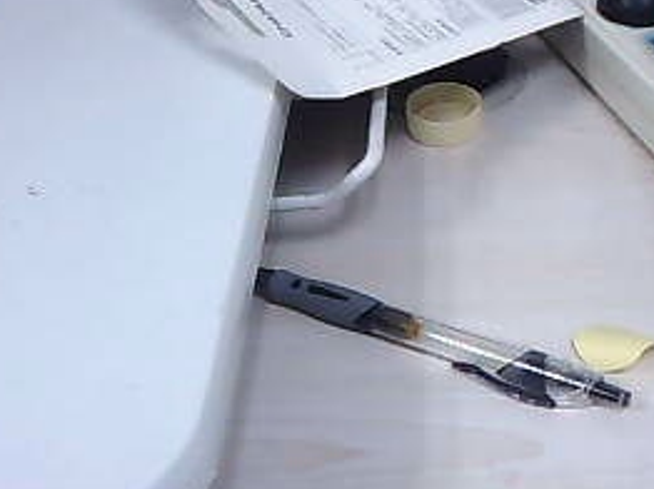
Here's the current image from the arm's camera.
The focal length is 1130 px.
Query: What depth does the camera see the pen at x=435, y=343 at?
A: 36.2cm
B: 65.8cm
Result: A
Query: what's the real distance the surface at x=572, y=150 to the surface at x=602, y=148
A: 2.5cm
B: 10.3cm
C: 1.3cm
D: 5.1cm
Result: C
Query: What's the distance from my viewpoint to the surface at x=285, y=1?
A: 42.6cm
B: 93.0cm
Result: A
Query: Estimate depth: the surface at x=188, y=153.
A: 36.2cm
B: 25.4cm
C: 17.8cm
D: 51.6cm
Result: A
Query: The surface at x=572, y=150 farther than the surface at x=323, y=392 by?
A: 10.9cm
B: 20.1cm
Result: A
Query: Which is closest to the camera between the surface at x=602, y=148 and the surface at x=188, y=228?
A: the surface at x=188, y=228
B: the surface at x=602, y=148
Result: A
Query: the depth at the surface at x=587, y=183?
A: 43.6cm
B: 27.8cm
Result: A
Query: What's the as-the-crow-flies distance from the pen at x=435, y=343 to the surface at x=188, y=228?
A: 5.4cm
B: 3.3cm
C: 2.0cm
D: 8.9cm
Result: D
